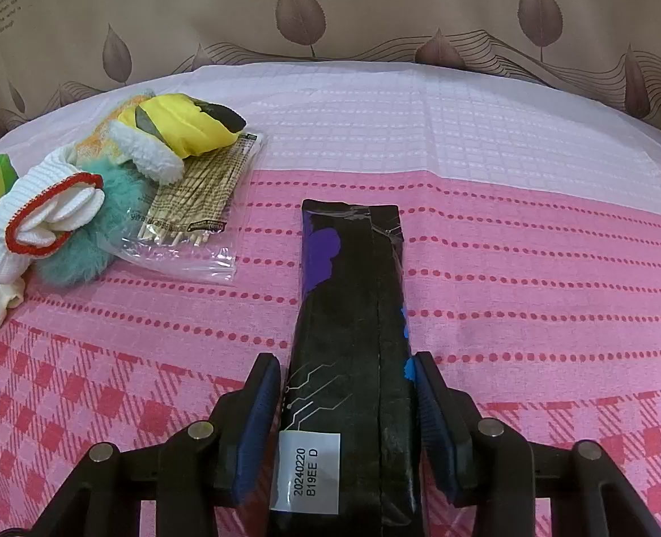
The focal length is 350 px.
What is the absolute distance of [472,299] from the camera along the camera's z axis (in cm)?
13.9

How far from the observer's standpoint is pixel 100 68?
36.7 centimetres

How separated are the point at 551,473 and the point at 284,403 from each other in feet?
0.245

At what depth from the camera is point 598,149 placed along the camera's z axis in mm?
220

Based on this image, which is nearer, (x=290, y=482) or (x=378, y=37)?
(x=290, y=482)

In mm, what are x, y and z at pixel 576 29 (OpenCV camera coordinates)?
(261, -260, 237)

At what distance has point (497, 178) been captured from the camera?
192 mm

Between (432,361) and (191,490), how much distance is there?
82 mm

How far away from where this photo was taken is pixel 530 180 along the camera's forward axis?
0.191m

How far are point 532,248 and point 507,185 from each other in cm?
5.2

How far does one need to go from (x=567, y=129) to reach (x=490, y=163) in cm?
12.3

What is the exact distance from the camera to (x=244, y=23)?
0.308 meters

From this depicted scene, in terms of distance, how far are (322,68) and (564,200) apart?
0.264m

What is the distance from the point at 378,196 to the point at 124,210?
0.141 m

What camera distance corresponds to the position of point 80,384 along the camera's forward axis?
0.401 feet

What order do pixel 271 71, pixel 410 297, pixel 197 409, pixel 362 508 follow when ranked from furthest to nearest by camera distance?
pixel 271 71 > pixel 410 297 > pixel 197 409 > pixel 362 508

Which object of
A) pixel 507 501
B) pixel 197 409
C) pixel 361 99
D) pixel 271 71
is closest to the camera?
pixel 507 501

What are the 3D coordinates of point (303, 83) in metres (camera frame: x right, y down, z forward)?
(-0.027, -0.176, 0.298)

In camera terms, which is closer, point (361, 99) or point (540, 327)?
point (540, 327)

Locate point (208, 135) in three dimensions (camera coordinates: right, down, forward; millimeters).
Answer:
(-70, -75, 179)

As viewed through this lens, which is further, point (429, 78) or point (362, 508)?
point (429, 78)

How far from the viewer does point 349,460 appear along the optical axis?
3.26 inches

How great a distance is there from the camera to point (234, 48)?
1.114 ft
